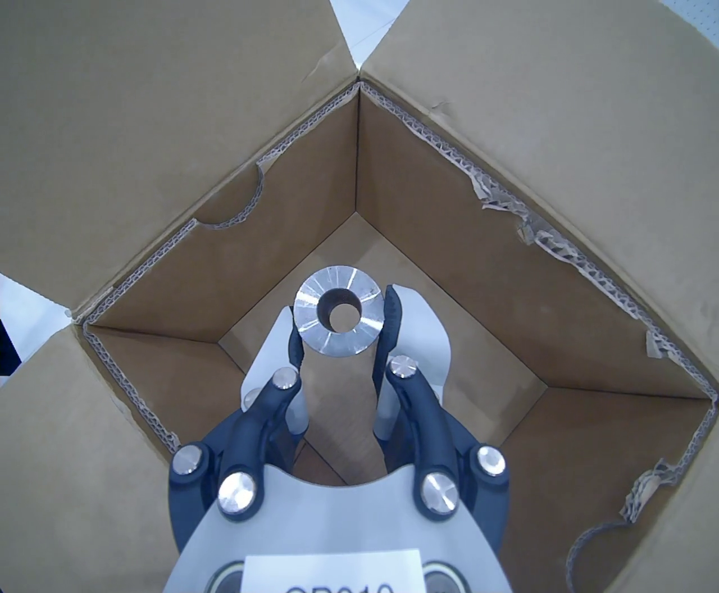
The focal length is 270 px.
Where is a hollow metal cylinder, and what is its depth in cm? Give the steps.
Location: (330, 287)
Edge pixels: (338, 265), (338, 356)
Apparent span = 356 − 265 = 91 px
True span ≈ 3.8 cm
Distance = focal length × true span ÷ apparent span = 270 × 3.8 ÷ 91 = 11.3 cm
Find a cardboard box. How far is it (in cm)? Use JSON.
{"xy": [515, 161], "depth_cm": 15.2}
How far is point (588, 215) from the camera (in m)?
0.144
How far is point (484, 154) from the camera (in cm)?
15.7
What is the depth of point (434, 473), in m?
0.062
